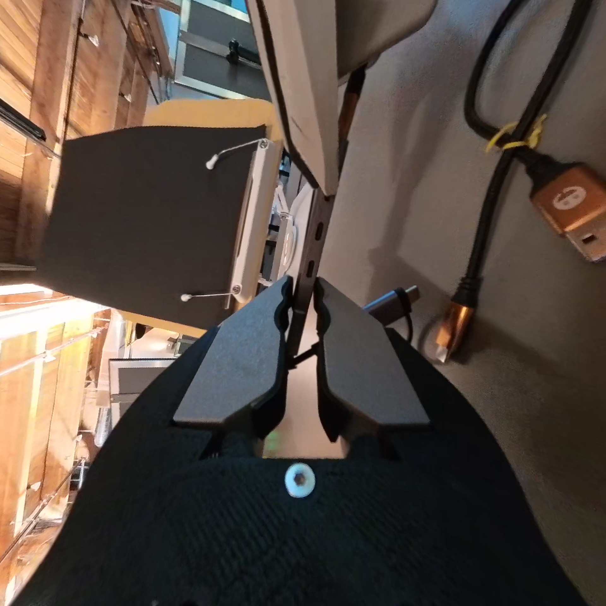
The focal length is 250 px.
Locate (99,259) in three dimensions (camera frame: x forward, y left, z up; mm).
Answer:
(419, 336, 71)

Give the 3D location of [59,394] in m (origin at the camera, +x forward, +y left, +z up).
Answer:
(4.493, 4.298, -1.609)

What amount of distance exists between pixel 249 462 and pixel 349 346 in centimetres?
4.7

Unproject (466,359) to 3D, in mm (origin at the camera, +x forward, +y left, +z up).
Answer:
(111, -71, -24)

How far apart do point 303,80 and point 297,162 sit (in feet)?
0.166

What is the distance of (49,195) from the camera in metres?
3.209

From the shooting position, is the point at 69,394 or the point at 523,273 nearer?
the point at 523,273

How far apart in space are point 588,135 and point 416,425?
0.109 metres

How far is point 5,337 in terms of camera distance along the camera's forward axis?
2.271 m

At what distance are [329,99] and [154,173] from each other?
1.329ft

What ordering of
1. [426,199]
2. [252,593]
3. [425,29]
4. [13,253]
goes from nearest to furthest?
[252,593], [426,199], [425,29], [13,253]

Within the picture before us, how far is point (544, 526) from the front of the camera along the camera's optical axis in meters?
0.077

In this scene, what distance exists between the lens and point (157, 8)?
4469 millimetres

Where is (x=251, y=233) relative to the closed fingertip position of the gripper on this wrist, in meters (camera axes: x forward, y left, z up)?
(0.170, 0.065, 0.074)

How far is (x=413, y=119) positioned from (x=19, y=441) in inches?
211.65

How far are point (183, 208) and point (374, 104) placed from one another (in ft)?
0.915

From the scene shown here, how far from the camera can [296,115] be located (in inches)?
3.76

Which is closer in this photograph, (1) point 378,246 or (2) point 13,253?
(1) point 378,246

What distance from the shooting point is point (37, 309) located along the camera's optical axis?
2680 millimetres

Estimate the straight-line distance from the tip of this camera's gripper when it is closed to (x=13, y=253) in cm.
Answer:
473.8

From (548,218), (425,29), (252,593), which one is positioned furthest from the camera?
(425,29)

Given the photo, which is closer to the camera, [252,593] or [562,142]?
[252,593]

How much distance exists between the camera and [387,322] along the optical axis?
13.2cm

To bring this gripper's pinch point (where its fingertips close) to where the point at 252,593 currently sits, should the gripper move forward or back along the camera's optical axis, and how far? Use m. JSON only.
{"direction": "back", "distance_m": 0.115}

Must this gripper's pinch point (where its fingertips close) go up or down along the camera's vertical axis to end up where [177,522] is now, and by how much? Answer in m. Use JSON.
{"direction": "down", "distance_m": 0.053}

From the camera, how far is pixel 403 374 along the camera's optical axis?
77 mm

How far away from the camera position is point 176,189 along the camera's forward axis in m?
0.376
